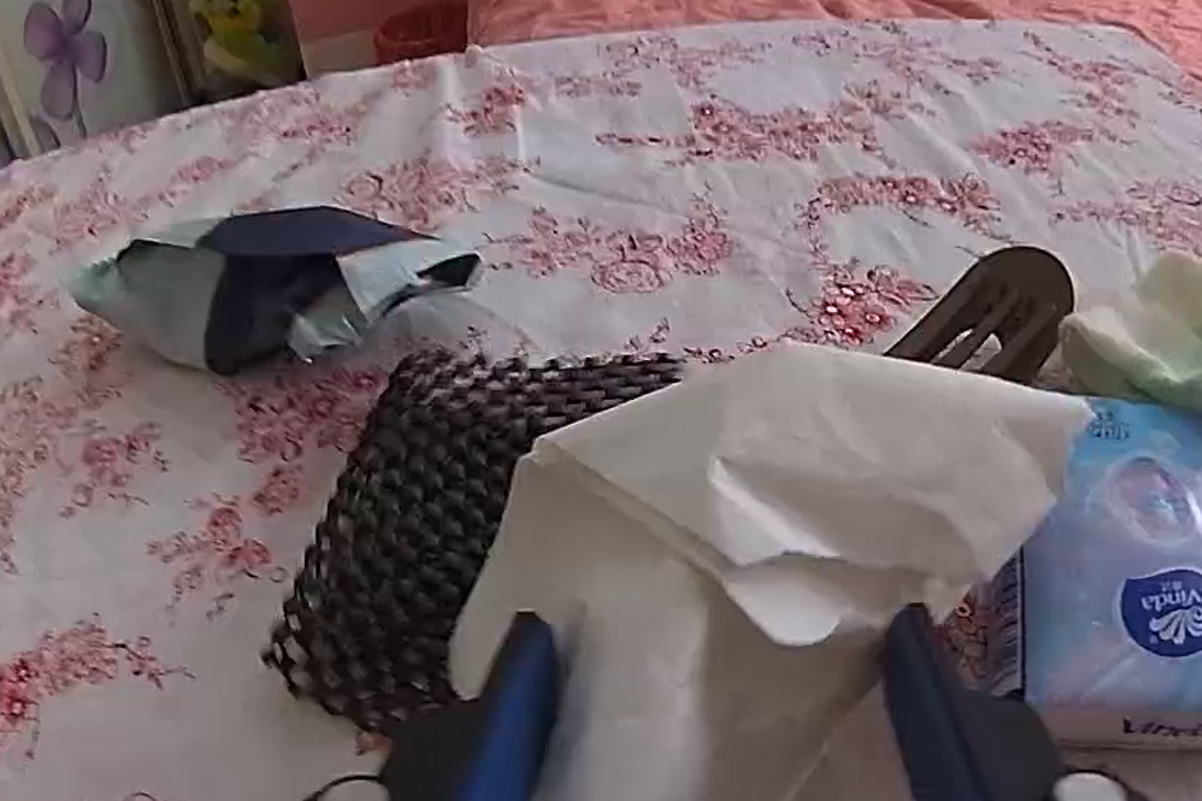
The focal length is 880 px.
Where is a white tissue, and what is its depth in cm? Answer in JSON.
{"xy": [725, 542], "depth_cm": 11.0}
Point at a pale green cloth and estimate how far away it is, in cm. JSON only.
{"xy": [1197, 338], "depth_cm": 20.9}
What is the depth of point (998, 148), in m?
0.290
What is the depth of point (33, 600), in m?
0.157
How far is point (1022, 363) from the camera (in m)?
0.198
